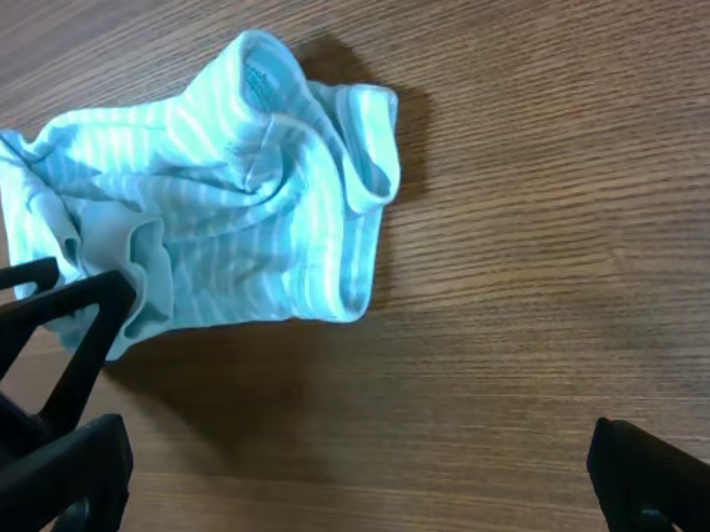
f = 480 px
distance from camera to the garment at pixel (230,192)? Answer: The garment at pixel (230,192) lies at roughly 19.8 centimeters from the camera.
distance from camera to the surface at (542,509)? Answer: The surface at (542,509) lies at roughly 19.1 centimeters from the camera.
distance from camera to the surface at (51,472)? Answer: The surface at (51,472) lies at roughly 7.2 centimeters from the camera.
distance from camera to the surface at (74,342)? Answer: The surface at (74,342) lies at roughly 22.1 centimeters from the camera.
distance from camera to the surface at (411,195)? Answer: The surface at (411,195) lies at roughly 18.8 centimeters from the camera.
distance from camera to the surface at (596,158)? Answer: The surface at (596,158) lies at roughly 16.0 centimeters from the camera.
